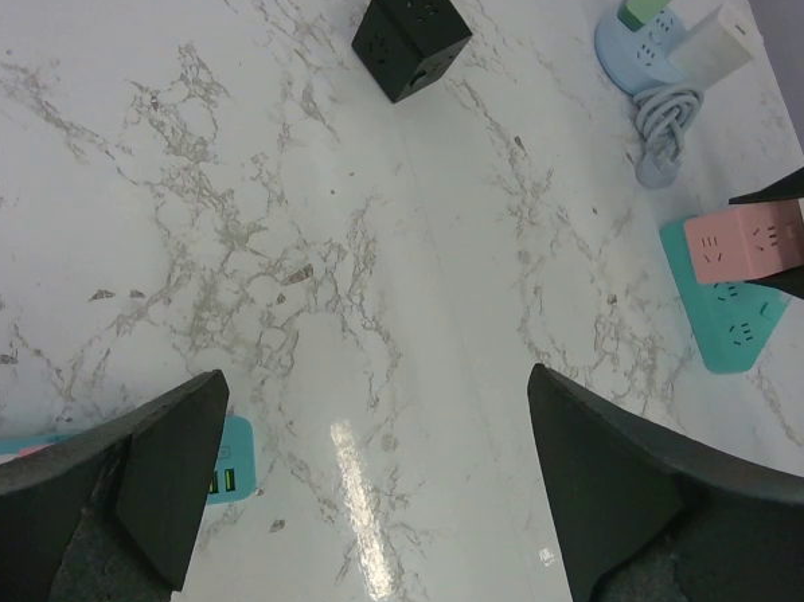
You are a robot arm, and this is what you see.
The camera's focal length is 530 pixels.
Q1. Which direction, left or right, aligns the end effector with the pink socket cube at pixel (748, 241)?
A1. right

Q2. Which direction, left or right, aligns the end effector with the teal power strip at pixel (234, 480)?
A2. left

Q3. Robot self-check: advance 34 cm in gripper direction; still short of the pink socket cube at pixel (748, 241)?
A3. no

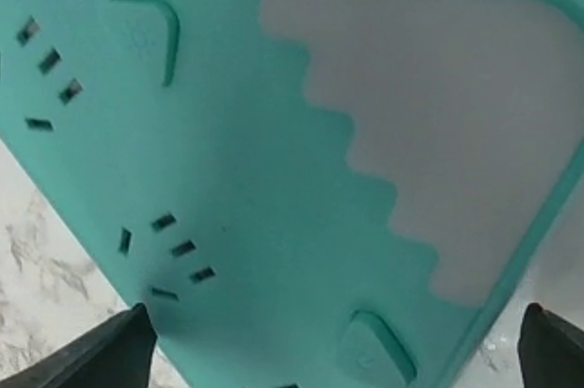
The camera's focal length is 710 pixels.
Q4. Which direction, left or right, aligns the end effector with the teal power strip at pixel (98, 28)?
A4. left

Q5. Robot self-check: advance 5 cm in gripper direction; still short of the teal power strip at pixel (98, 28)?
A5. no

